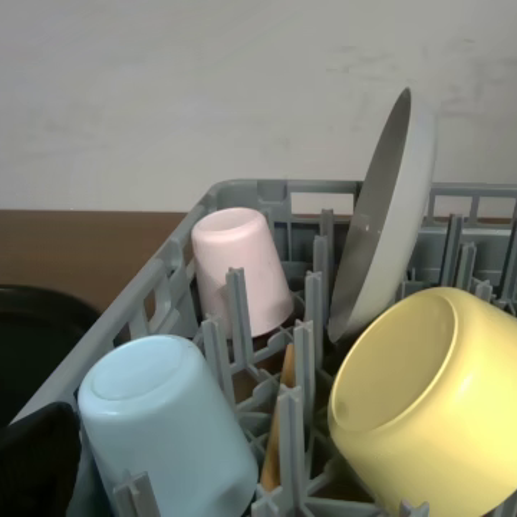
Please report the left/right offset of the yellow bowl seen at (451,368) from the gripper. I need it in centimetres. Return JSON. Positive means right.
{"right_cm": 6.1}
distance camera the yellow bowl seen at (451,368)
I need it in centimetres. Return JSON.
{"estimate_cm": 18.7}
What forward distance along the tool axis separates the fingertips from the pink cup seen at (231,236)? I need it in centimetres. Return JSON.
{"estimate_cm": 23.9}
Say whether the arm needs to shift left or right to align with the pink cup seen at (231,236). Return JSON.
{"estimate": "left"}
